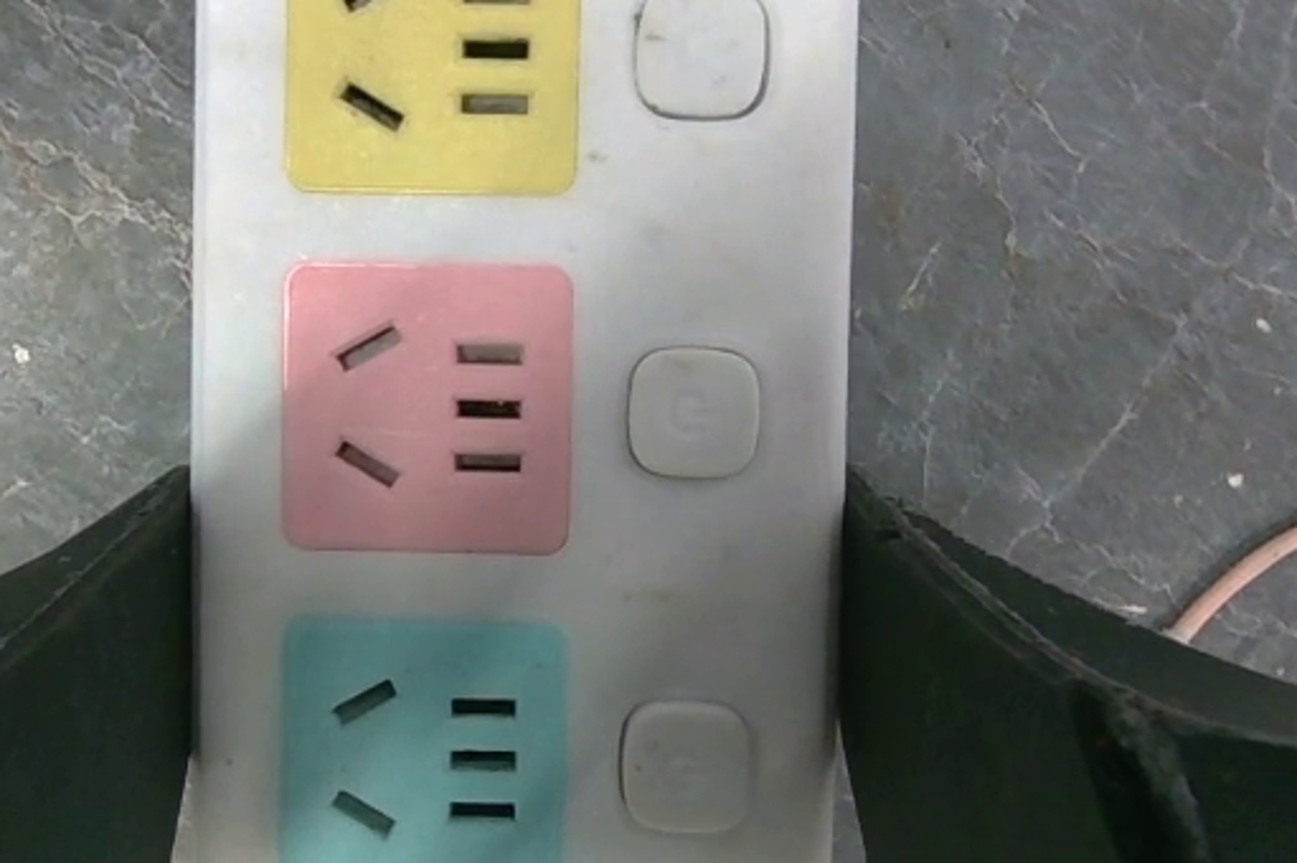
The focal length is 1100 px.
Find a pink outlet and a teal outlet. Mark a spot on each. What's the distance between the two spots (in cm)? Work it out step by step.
Pink outlet: at (430, 349), depth ≈ 12.7 cm
Teal outlet: at (422, 798), depth ≈ 13.0 cm
Difference in the image plane ≈ 5.3 cm
Depth difference = 13.0 - 12.7 = 0.3 cm
Distance = √(difference in the image plane² + depth difference²) = √(5.3² + 0.3²) = 5.3 cm
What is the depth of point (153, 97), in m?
0.15
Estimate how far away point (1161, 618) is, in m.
0.18
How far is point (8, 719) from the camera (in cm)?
8.5
